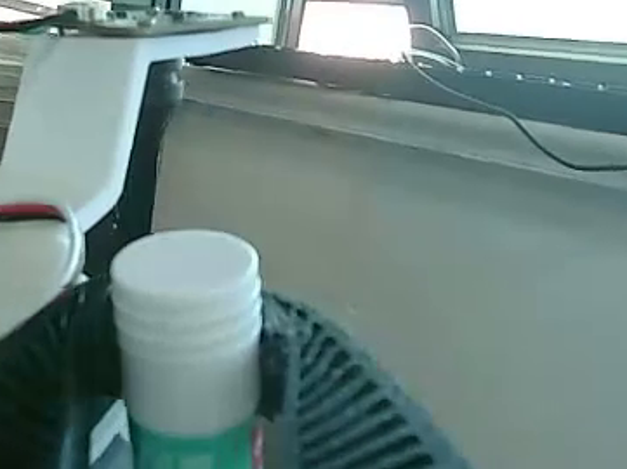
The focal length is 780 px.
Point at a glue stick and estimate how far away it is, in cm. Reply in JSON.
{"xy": [184, 284], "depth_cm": 11.0}
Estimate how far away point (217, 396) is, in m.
0.11
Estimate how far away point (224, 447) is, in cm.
11.6
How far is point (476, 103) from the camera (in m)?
0.51
